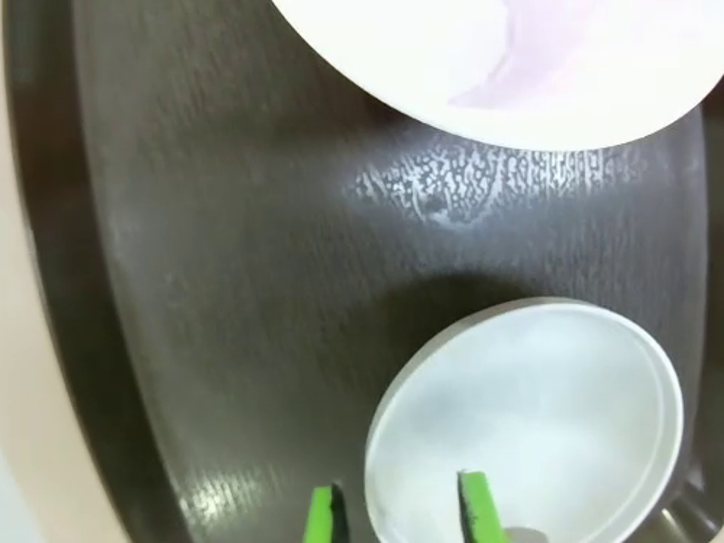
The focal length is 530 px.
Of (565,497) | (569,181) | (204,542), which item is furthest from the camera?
(204,542)

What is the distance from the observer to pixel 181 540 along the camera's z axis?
21.0cm

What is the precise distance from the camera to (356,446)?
20.8 cm

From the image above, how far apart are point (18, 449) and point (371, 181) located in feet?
0.67

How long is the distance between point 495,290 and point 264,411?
0.10 meters

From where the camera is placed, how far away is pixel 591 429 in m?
0.17

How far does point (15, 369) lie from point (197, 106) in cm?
14.1

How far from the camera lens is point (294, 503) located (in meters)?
0.21

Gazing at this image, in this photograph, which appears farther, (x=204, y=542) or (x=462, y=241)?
(x=204, y=542)

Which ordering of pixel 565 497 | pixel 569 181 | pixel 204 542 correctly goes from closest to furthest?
pixel 565 497, pixel 569 181, pixel 204 542

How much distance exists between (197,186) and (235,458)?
11.1 centimetres

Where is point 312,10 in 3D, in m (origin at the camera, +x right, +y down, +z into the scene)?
(-0.007, -0.038, 0.071)

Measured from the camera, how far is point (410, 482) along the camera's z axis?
179mm

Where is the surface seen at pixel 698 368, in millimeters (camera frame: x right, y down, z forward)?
(158, 43, 209)

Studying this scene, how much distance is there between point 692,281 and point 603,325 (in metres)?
0.09

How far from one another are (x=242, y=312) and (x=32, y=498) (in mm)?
156

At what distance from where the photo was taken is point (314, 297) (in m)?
0.19

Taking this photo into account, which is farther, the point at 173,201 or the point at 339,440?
the point at 339,440

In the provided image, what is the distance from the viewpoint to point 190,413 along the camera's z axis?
0.20 meters

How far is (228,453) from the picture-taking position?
20.5cm

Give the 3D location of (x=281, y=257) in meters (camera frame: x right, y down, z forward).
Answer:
(-0.029, -0.005, 0.189)

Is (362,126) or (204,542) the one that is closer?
(362,126)

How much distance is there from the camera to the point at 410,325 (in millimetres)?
197
